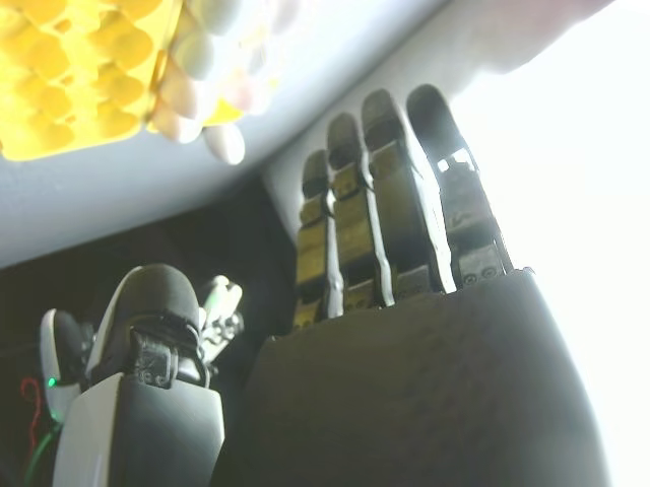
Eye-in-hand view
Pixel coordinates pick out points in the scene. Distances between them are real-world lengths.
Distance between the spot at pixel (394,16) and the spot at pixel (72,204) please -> 42.9cm.
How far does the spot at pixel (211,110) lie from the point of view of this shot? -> 24.8cm.
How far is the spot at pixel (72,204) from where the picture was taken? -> 39.7cm.
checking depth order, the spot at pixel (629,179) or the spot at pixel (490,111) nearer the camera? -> The spot at pixel (629,179).
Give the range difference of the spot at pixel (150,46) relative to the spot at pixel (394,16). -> -17.1cm.
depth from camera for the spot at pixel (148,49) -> 18.5cm.
